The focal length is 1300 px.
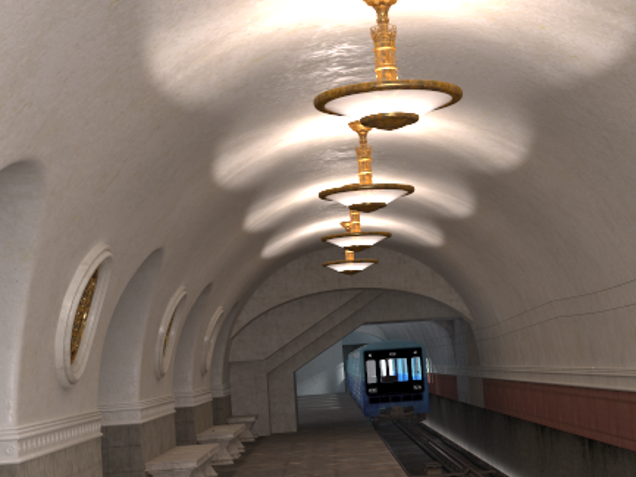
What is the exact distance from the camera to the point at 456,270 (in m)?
25.2

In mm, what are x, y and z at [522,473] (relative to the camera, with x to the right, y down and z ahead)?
(3808, 4386, 24042)

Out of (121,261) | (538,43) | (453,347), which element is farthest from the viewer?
(453,347)

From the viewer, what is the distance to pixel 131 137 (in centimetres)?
960

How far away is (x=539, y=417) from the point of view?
2099 cm

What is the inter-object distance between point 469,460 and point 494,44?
21779 mm

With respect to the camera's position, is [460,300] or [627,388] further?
[460,300]

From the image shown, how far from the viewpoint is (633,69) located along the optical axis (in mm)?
9093

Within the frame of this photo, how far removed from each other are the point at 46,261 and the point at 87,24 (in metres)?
2.80

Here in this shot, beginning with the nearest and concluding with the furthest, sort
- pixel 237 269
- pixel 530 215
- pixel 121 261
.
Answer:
pixel 121 261 → pixel 530 215 → pixel 237 269

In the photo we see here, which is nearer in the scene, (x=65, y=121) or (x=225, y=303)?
(x=65, y=121)

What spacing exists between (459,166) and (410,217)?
6176mm

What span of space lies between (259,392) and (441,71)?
62.1 ft

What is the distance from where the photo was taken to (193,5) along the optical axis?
25.9ft

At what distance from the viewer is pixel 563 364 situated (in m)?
18.5

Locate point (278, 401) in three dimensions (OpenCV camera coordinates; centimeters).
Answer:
(-90, 376, 3011)

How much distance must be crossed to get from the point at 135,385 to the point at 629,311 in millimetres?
5706

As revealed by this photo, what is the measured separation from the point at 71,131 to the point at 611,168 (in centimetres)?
533

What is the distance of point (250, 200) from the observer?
16.4 meters

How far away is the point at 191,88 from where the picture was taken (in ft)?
31.8

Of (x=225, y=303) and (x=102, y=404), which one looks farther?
(x=225, y=303)

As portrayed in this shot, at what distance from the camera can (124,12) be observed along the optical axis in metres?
7.27

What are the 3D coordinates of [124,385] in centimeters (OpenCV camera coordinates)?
(-223, 170, 1524)
